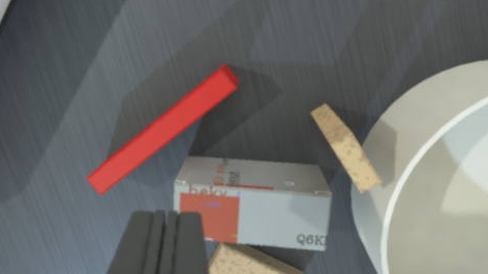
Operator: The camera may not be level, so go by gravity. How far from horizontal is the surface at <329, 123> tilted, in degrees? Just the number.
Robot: 90
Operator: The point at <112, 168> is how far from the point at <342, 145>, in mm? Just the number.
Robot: 84
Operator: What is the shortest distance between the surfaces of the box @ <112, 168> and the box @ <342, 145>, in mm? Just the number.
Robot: 31
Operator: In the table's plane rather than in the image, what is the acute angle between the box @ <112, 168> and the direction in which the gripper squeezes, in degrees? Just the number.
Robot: 40
